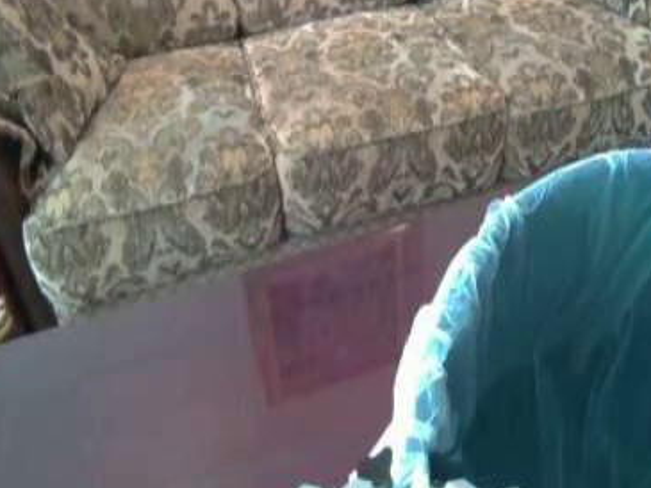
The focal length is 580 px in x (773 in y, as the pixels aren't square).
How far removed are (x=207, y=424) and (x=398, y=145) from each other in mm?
754

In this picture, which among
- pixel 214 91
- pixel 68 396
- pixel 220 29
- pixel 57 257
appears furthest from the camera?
pixel 220 29

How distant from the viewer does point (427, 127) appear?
1344mm

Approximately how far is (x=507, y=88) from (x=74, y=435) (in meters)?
1.115

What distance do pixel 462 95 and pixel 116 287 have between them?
861mm

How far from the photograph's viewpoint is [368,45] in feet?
5.229

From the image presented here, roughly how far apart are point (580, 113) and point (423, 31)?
47.8 centimetres

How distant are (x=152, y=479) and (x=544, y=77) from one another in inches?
45.99

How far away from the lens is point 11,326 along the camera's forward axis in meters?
1.308

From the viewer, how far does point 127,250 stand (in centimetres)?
128.8

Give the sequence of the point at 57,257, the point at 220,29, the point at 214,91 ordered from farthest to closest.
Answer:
the point at 220,29
the point at 214,91
the point at 57,257

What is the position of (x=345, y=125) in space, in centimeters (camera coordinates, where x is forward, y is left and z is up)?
(134.4, -4.8, 20.3)

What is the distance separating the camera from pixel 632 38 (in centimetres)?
151.0

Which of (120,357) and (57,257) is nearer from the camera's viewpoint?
(120,357)

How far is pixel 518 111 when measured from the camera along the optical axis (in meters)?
1.390

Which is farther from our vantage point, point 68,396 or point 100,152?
point 100,152

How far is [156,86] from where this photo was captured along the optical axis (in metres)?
1.542

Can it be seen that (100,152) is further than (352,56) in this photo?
No

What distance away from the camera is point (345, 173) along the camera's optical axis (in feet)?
4.377

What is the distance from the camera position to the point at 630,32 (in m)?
1.527

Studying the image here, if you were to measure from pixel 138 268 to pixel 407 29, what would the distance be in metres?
0.891

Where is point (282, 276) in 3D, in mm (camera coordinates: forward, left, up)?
(939, 67, -40)

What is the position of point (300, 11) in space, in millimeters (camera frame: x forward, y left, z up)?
(1749, 69, 513)
